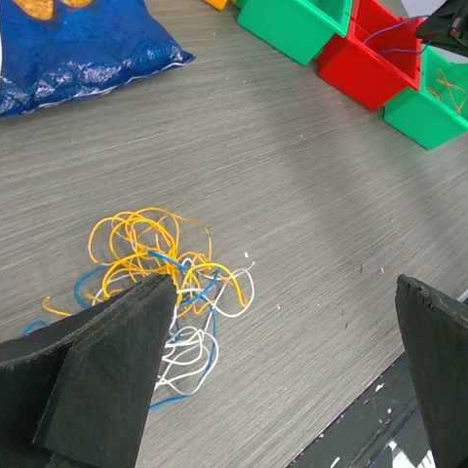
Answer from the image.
### Keeping the red bin located at x=370, y=73 where it is, which way must the green bin located at x=296, y=26 be moved to reach it, right or left?
(A) right
(B) left
(A)

### After the gripper moves 60 cm in its pointing direction, are the fingertips short of the point level with the green bin located at x=296, y=26?
(A) No
(B) Yes
(A)

